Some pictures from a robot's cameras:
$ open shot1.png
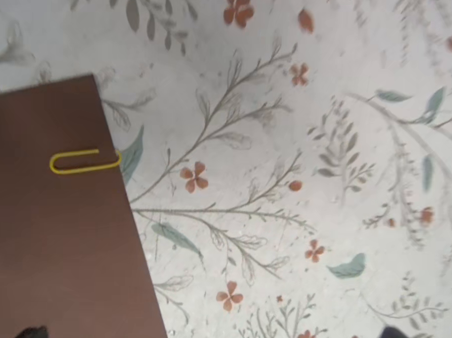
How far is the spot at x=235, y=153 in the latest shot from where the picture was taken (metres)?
0.173 m

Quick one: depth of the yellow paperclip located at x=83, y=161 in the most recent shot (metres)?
0.145 m

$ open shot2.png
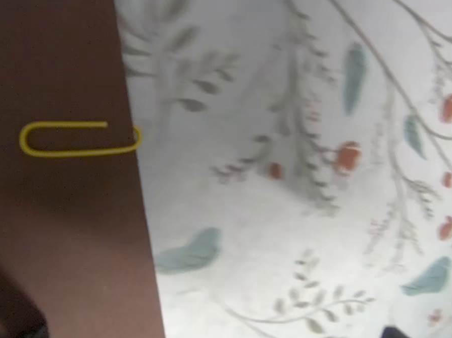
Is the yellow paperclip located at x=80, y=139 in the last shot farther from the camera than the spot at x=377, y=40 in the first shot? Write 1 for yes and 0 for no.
0

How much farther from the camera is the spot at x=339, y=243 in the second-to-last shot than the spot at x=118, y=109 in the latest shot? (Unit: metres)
0.119 m

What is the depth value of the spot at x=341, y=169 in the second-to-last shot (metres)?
0.201 m

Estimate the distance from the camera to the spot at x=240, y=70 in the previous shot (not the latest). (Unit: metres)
0.169 m

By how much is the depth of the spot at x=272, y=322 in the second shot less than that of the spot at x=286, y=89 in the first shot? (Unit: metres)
0.045 m

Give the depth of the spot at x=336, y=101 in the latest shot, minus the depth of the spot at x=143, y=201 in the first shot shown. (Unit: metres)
-0.040 m

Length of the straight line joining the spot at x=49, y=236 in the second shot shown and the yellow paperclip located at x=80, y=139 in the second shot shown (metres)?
0.027 m

